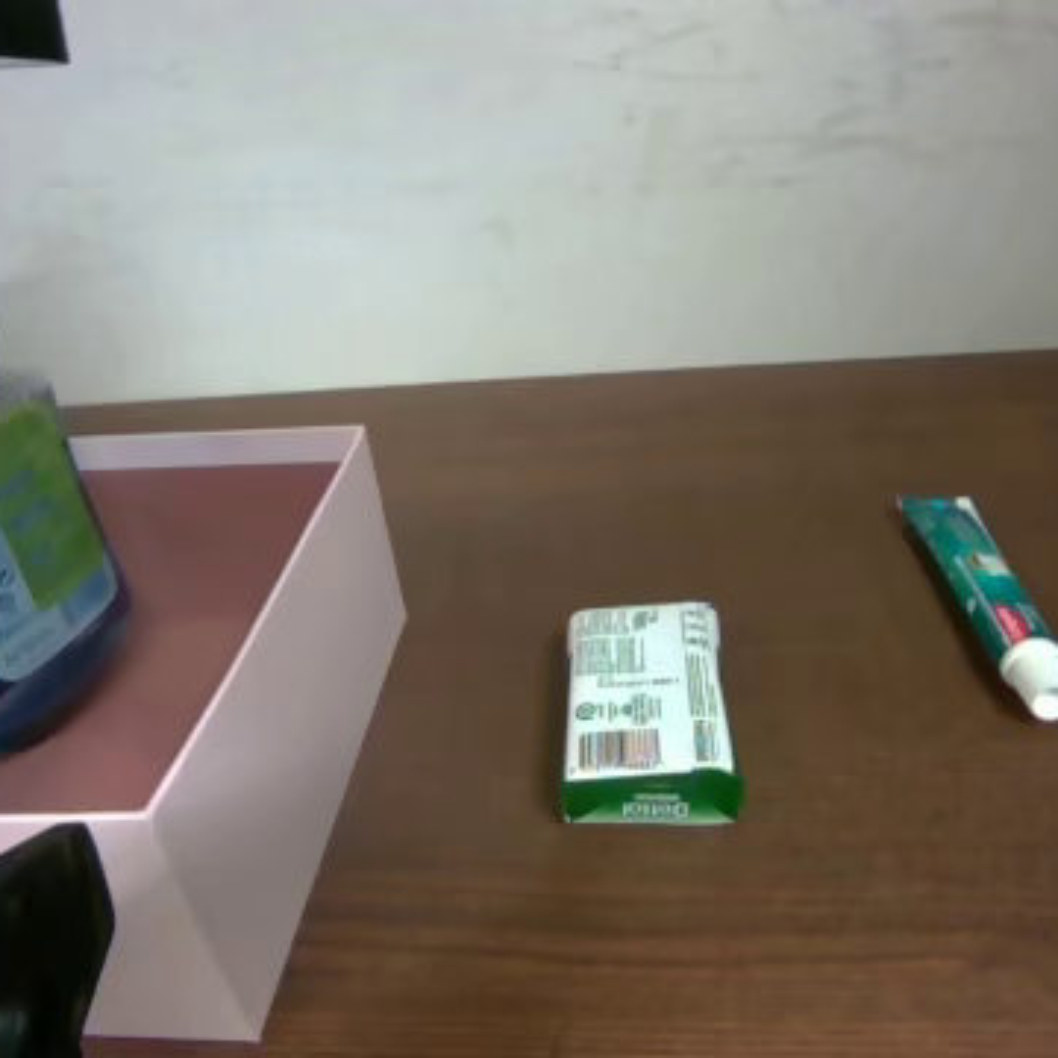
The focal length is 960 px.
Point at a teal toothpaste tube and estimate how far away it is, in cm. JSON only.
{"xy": [1000, 612], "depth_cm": 35.1}
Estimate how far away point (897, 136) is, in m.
0.53
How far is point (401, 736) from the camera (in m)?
0.35
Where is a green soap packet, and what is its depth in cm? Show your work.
Position in the image: (648, 774)
Opposite edges: (568, 714), (724, 714)
Span in pixels = 724 - 568 = 156 px
True span: about 5.1 cm
Depth = focal length * true span / span in pixels = 960 * 5.1 / 156 = 31.4 cm
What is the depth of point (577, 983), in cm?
26.4
